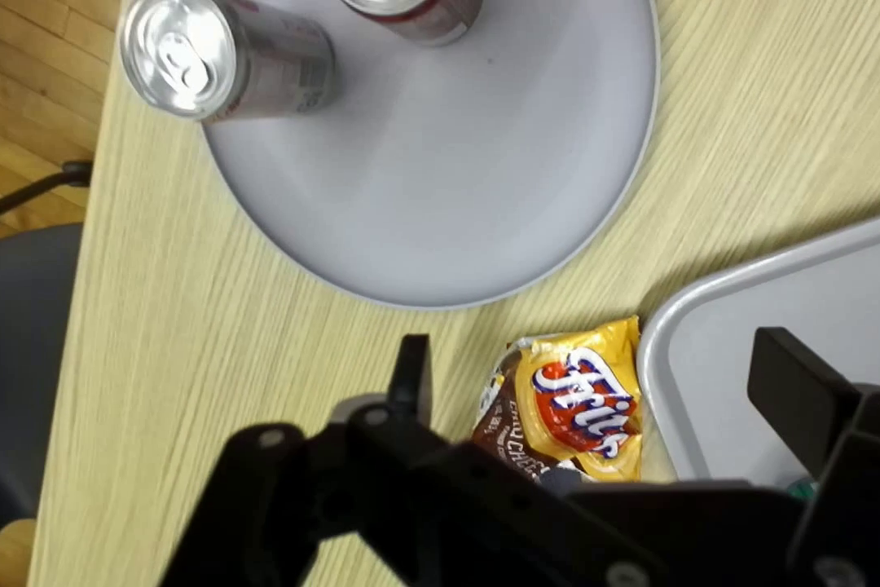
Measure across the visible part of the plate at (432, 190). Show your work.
Real size ≈ 25.3 cm
Edge pixels: (213, 154), (642, 154)
Size in pixels = 642 − 213 = 429 px
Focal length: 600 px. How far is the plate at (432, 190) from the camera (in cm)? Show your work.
Depth = focal length × real size / size in pixels = 600 × 25.3 / 429 = 35.4 cm
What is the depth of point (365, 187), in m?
0.367
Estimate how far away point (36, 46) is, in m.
1.084
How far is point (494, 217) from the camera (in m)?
0.362
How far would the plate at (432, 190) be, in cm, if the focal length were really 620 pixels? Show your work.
Depth = focal length × real size / size in pixels = 620 × 25.3 / 429 = 36.6 cm
